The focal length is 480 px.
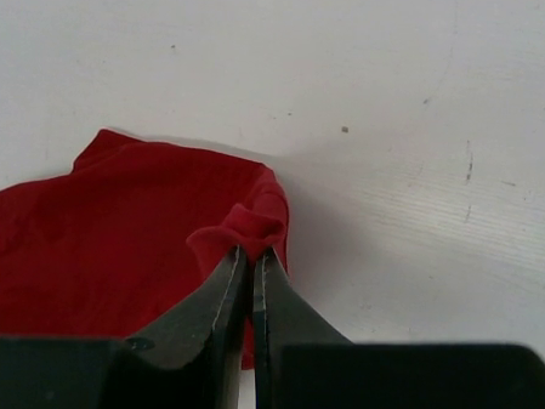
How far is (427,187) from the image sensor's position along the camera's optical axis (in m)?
0.403

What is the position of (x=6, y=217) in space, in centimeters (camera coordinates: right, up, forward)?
(-30.7, -1.5, 54.6)

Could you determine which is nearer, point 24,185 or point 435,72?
point 435,72

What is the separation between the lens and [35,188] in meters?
0.517

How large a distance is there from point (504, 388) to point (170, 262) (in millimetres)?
455

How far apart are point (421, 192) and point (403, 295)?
3.51 inches

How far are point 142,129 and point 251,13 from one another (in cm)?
16.4

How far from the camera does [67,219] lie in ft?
1.682

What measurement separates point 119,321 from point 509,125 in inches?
16.00

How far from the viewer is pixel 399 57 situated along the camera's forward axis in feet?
1.373

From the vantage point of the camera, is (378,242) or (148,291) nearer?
(378,242)

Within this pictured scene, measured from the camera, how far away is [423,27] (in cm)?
41.3

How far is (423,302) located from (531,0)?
0.265 m

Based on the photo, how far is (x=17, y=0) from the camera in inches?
22.87

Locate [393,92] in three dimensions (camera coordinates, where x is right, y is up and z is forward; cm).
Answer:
(10.7, 9.9, 41.8)

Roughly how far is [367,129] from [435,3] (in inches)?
4.87

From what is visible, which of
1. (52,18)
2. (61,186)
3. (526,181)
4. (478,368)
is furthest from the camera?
(52,18)

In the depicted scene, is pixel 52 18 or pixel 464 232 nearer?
pixel 464 232

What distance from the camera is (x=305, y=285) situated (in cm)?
43.4

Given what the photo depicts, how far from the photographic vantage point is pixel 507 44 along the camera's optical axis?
1.276 feet

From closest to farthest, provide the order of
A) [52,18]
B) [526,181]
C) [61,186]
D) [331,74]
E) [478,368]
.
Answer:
[478,368] → [526,181] → [331,74] → [61,186] → [52,18]

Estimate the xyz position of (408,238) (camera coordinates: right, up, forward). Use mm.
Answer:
(116, -29, 406)

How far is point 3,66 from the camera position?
1.908 ft
